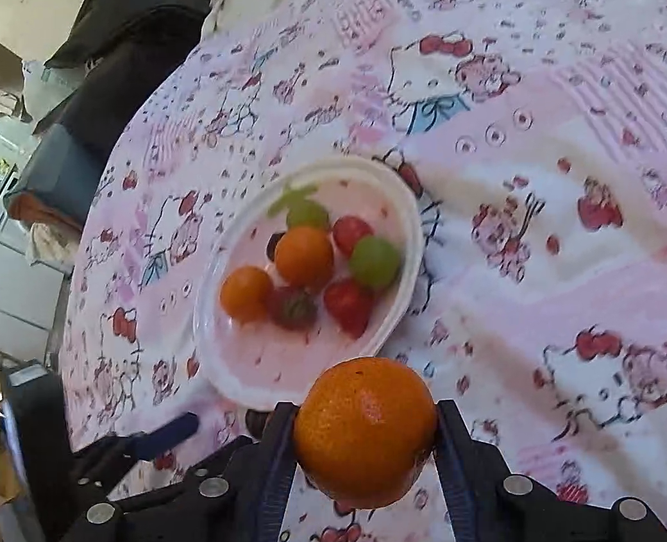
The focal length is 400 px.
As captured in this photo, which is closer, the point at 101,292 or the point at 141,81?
the point at 101,292

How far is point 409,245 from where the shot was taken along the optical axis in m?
0.239

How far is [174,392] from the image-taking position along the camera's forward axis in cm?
32.2

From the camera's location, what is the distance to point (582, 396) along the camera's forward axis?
0.138 meters

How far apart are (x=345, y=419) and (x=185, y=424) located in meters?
0.216

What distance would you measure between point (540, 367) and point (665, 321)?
6.8cm

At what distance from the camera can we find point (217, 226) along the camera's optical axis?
369 millimetres

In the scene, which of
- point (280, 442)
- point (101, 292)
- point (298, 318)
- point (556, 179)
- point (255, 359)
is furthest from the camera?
point (101, 292)

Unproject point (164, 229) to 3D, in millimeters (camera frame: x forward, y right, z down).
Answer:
(443, -203, -52)

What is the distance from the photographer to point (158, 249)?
0.413 meters

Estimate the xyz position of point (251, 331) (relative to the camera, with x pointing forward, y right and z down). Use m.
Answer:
(0.305, -0.066, 0.047)

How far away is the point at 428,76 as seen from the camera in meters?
0.300

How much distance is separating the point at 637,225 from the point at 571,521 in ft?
0.556

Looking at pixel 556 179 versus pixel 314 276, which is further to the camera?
pixel 314 276

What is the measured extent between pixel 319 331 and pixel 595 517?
0.741 ft

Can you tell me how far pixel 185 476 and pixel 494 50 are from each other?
1.383 feet

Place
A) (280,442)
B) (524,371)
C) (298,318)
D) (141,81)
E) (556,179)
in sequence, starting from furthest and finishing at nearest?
(141,81) > (298,318) > (556,179) > (524,371) > (280,442)

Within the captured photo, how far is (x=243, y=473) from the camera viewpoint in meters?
0.080

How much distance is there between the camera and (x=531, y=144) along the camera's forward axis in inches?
8.42

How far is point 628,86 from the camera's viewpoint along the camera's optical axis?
0.595ft

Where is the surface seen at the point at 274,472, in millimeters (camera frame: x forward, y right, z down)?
(81, -14, 45)

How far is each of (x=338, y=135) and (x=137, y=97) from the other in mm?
718

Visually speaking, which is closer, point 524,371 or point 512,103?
point 524,371
